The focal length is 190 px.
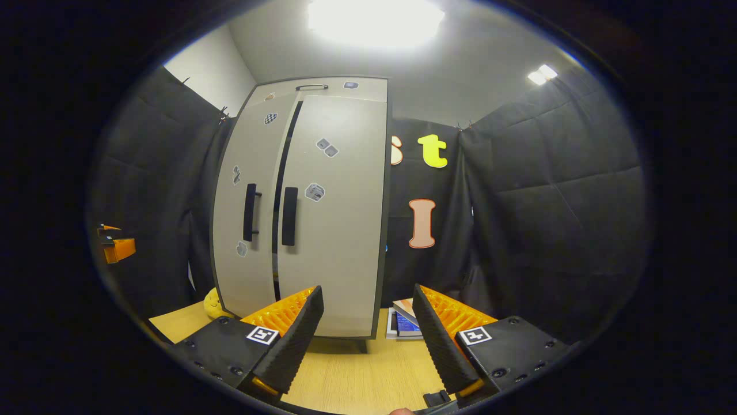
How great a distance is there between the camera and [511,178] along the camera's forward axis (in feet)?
2.239

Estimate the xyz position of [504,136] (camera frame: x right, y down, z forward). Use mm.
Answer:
(730, -465, 717)

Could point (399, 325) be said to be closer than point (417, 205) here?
Yes

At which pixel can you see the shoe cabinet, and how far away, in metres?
(322, 202), 0.387 metres

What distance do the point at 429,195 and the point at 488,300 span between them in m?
0.786

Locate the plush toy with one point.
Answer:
(214,304)

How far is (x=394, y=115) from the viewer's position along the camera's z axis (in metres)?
1.183

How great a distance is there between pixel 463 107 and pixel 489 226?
1146 millimetres

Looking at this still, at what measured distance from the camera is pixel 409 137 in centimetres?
114.6

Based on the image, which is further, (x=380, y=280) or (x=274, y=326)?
(x=380, y=280)

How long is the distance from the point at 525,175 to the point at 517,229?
0.278 metres

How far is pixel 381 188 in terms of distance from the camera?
453mm

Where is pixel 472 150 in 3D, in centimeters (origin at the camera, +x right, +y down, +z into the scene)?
(67.9, -46.1, 102.4)

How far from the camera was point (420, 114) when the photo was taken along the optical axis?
119.4cm

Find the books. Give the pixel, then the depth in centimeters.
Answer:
[403, 320], 62.2 centimeters

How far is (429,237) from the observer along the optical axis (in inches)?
40.32

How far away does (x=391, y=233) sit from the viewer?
1.003m

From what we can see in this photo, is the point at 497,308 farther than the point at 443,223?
No

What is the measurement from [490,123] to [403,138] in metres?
0.609

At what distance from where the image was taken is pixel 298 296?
0.121 metres
